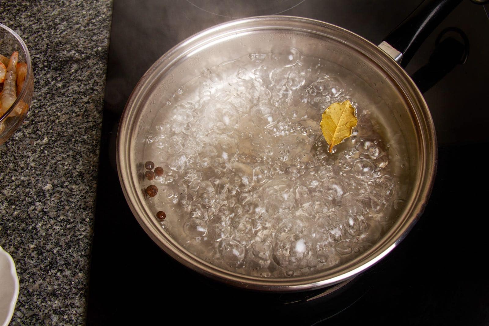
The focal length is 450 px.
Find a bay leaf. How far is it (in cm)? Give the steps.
Position in the image: (338, 123)
Edges: (329, 151), (347, 100)
Span in pixels = sqrt((347 - 329)**2 + (151 - 100)**2) = 54 px
Real span ~ 4.7 cm
Depth = focal length * real span / span in pixels = 450 * 4.7 / 54 = 39.2 cm
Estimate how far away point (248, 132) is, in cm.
41.9
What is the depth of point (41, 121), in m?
0.46
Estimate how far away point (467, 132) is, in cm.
44.1
